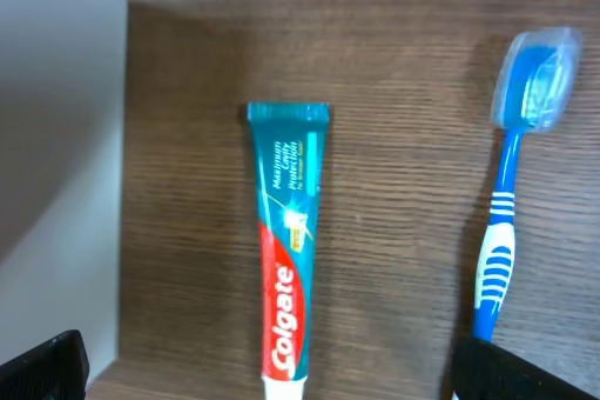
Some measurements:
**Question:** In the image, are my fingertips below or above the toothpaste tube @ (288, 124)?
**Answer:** below

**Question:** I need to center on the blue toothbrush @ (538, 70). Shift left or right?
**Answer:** right

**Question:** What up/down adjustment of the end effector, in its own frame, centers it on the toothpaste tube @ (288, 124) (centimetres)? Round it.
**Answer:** up 4

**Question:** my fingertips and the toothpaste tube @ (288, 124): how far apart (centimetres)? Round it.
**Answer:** 10

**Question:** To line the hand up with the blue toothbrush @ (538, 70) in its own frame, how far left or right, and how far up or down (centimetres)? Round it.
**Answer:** right 9, up 6

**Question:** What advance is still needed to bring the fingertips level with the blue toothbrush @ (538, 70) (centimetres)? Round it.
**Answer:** 7

